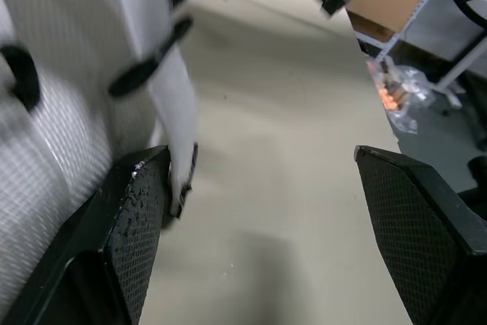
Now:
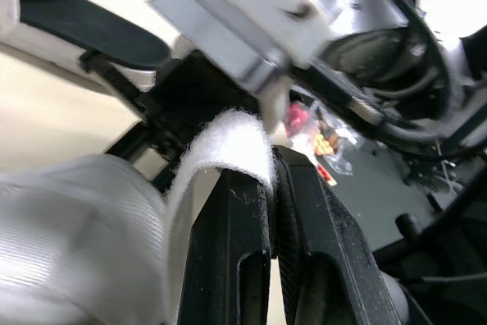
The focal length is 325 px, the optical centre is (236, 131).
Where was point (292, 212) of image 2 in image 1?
on the gripper
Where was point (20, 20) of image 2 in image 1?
out of view
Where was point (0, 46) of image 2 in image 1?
out of view
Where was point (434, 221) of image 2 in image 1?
out of view
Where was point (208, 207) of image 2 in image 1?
on the gripper
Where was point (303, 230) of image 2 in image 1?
on the gripper
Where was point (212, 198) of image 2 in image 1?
on the gripper
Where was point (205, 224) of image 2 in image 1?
on the gripper
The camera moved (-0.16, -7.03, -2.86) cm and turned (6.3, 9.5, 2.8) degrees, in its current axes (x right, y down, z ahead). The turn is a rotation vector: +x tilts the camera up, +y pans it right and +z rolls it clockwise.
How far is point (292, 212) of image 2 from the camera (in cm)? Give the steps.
Match in image 1: it moves with the camera, so can't triangulate
Depth ≈ 6.4 cm
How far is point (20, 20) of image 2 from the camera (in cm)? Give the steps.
Match in image 1: out of view, so can't triangulate
Depth ≈ 23.5 cm
